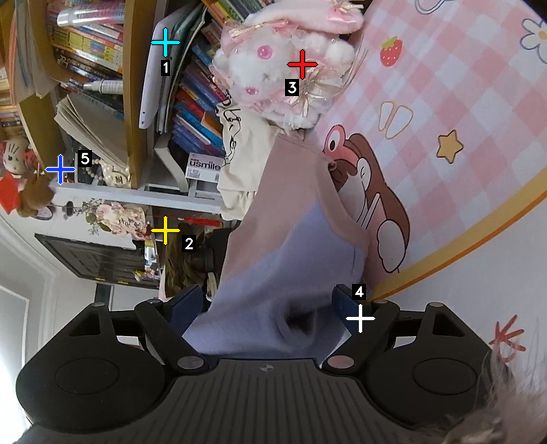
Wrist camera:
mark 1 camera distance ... 287 millimetres.
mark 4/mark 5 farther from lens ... Mark 5.
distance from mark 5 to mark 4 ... 837 millimetres.
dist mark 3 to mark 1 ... 209 millimetres.
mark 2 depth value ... 1035 millimetres.
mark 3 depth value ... 267 millimetres.
